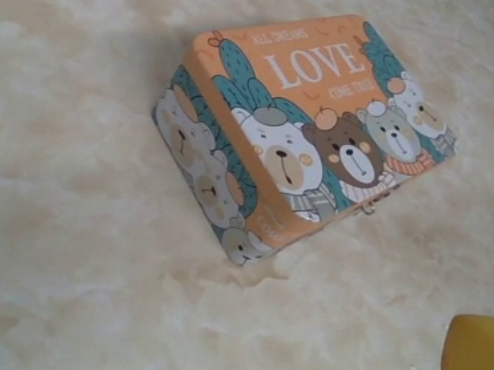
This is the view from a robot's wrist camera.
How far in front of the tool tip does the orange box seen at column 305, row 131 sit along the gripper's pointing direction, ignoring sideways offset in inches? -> About 8.2 inches.
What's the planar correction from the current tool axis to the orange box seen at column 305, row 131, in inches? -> Right: 2.1 inches, down: 2.0 inches.
